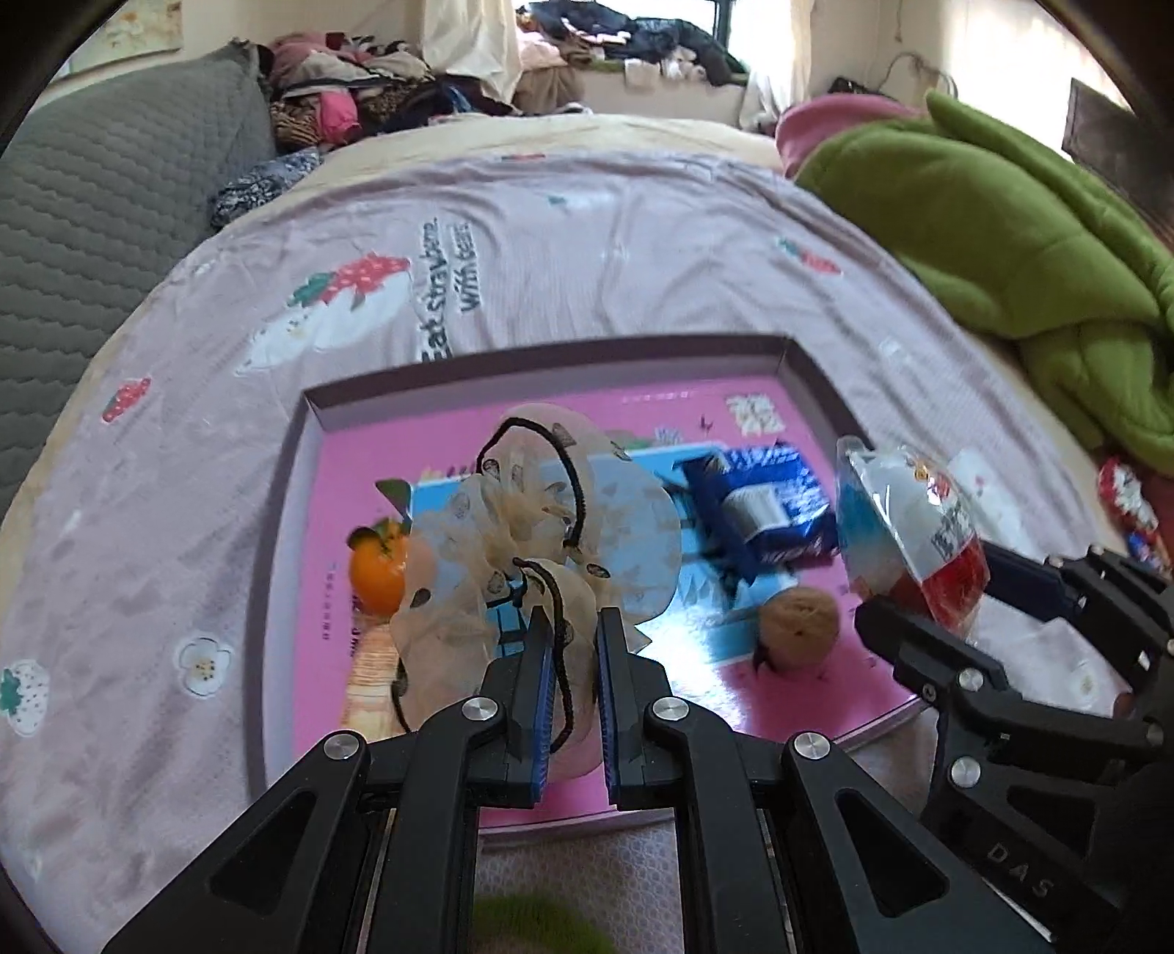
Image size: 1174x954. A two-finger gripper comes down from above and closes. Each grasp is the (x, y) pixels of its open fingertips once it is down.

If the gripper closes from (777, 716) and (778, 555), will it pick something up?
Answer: No

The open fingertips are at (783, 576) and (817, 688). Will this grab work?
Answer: Yes

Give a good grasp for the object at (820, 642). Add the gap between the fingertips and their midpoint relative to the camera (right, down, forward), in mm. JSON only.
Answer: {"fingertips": [[756, 580], [826, 688]], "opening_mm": 57, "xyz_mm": [88, 54, 169]}

